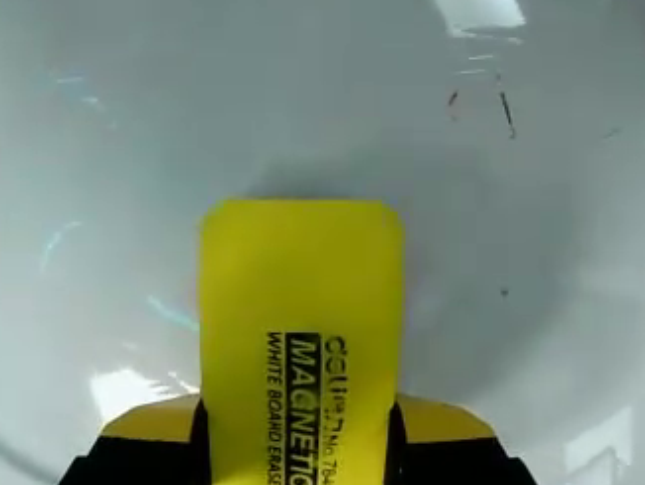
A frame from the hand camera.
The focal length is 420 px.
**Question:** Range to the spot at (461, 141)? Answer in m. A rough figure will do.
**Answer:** About 0.13 metres

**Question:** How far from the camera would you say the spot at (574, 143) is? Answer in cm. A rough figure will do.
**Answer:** About 13 centimetres

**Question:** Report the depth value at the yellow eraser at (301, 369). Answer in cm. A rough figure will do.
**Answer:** About 9 centimetres

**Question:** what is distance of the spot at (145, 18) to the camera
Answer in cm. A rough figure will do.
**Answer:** About 13 centimetres

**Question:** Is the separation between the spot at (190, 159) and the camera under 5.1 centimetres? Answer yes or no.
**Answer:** No

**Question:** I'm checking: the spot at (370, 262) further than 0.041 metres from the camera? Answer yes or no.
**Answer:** Yes

